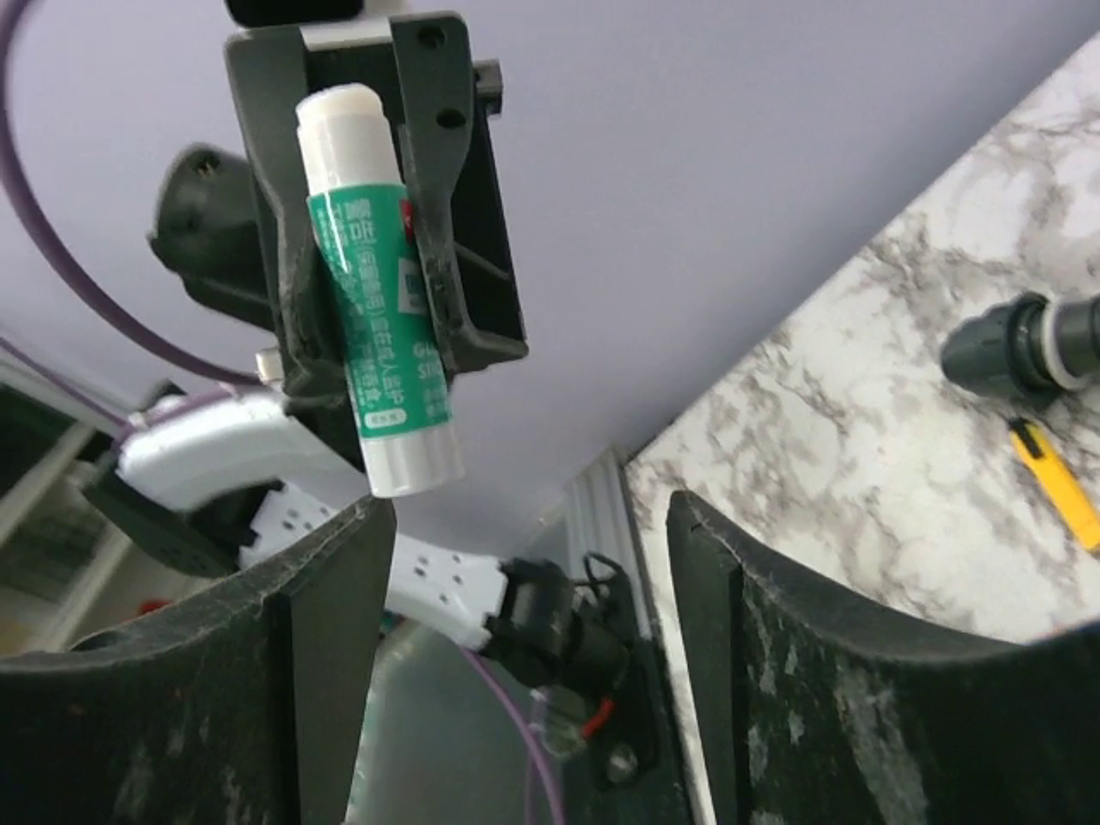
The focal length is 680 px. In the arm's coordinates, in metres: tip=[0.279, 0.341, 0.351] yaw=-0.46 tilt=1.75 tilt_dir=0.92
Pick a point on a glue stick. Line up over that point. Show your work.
Glue stick: pixel (361, 213)
Going straight down, the gripper lands at: (528, 505)
Error right in the image: about 0.026 m, after correcting for the viewing angle (in raw pixels, the point is left of the landing spot)
Error up in the image: about 0.011 m
Image right, in the arm's axes = (cos(yaw), sin(yaw)) = (cos(-0.46), sin(-0.46)) = (0.896, -0.444)
Image up, in the arm's axes = (-sin(yaw), cos(yaw)) = (0.444, 0.896)
Move = error right * image right + error up * image up = 0.026 * (0.896, -0.444) + 0.011 * (0.444, 0.896) = (0.028, -0.002) m
Target = tip + move = (0.279, 0.341) + (0.028, -0.002) = (0.307, 0.339) m
Distance to move = sqrt(0.028^2 + (-0.002)^2) = 0.028 m
Lined up before moving (within 0.02 m)? 0.028 >= 0.02, so no
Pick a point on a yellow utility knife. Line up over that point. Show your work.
Yellow utility knife: pixel (1040, 459)
Going straight down, the gripper lands at: (528, 505)
Error right in the image: about 0.087 m
Error up in the image: about 0.201 m
Image right, in the arm's axes = (cos(yaw), sin(yaw)) = (cos(-0.46), sin(-0.46)) = (0.896, -0.444)
Image up, in the arm's axes = (-sin(yaw), cos(yaw)) = (0.444, 0.896)
Move = error right * image right + error up * image up = 0.087 * (0.896, -0.444) + 0.201 * (0.444, 0.896) = (0.167, 0.141) m
Target = tip + move = (0.279, 0.341) + (0.167, 0.141) = (0.446, 0.482) m
Distance to move = sqrt(0.167^2 + 0.141^2) = 0.219 m
Lined up before moving (within 0.02 m)? 0.219 >= 0.02, so no
